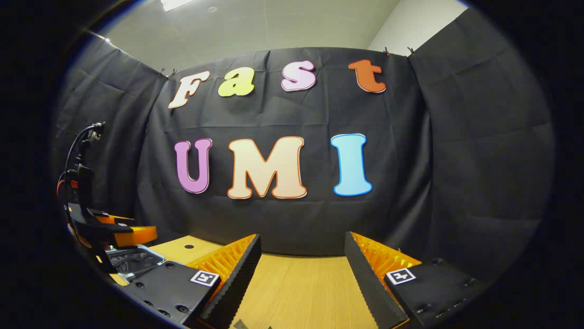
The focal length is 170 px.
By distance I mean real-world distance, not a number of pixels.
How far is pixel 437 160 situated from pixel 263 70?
1121 millimetres

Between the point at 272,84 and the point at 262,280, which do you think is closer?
the point at 262,280

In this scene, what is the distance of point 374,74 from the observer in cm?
74.4

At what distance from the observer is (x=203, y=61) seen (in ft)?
6.53

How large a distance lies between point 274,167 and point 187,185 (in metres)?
0.51

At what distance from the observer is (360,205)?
68.0 centimetres

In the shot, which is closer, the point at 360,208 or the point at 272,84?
the point at 360,208

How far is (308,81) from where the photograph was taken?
79.8 centimetres

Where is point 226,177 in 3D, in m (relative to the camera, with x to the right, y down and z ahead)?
(-0.315, 0.073, 0.768)

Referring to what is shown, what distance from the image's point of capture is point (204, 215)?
30.66 inches

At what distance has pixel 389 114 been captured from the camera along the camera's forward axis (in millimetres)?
707

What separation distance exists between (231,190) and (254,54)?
967 mm

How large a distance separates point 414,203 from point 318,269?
585 millimetres

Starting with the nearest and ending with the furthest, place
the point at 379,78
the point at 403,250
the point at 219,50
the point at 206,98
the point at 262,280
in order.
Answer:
the point at 262,280
the point at 403,250
the point at 379,78
the point at 206,98
the point at 219,50

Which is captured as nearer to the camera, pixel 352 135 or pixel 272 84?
pixel 352 135

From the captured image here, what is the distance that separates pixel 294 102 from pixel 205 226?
0.89 meters

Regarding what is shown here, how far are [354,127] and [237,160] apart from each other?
1.909 ft

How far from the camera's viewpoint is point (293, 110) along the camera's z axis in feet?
2.59

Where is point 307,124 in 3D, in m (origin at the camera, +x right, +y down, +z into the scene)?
(0.070, -0.212, 0.772)

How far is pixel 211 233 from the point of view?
781 millimetres

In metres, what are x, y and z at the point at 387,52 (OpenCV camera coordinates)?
(0.615, -0.846, 0.741)

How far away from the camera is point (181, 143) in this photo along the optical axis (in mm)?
814

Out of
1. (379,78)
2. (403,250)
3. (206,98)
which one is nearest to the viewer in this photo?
(403,250)
